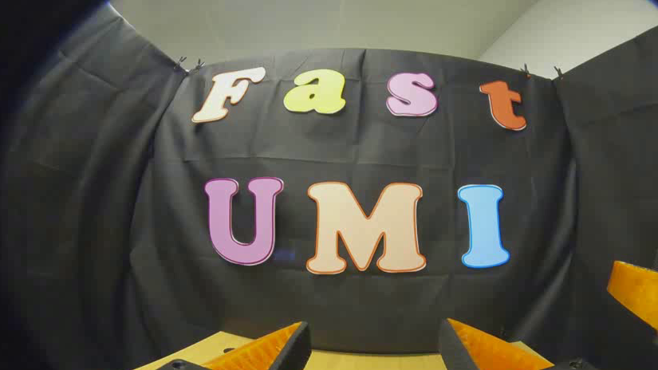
Say how far the surface at 287,251 is from the surface at 210,352. Tell me briefly.
=> That's roughly 475 mm.
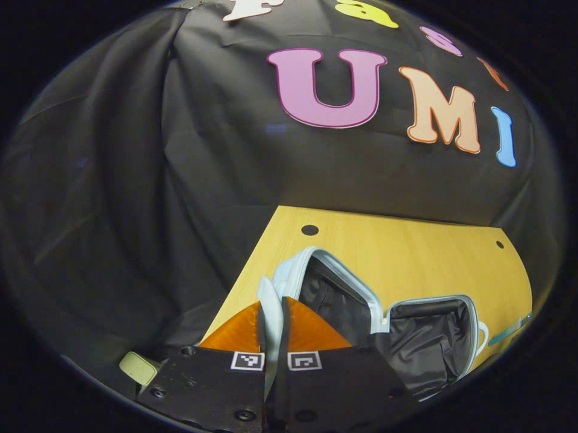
Say how far the surface at 199,251 is from the surface at 202,146. Tell me briefly.
=> That's roughly 453 mm.
